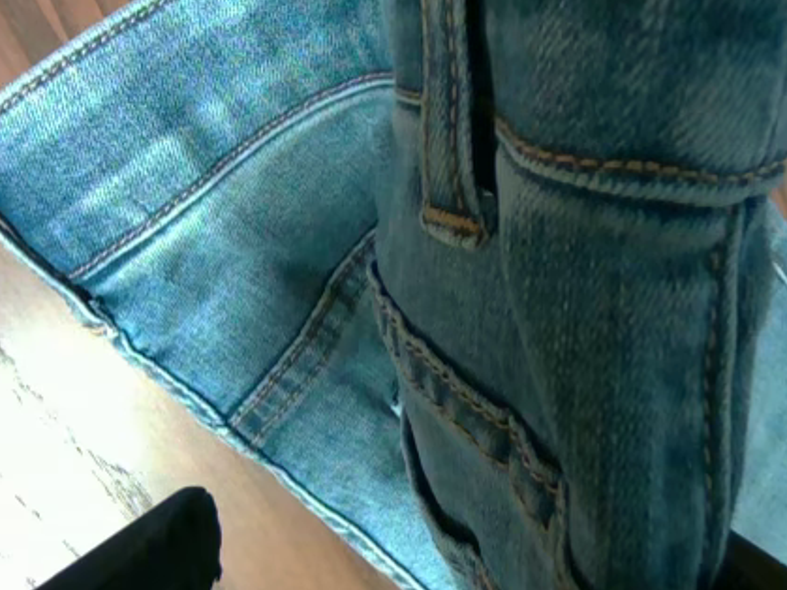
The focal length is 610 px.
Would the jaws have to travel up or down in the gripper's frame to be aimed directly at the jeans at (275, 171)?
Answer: up
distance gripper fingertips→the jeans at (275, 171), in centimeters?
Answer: 11.9cm
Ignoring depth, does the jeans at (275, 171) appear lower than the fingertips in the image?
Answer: no
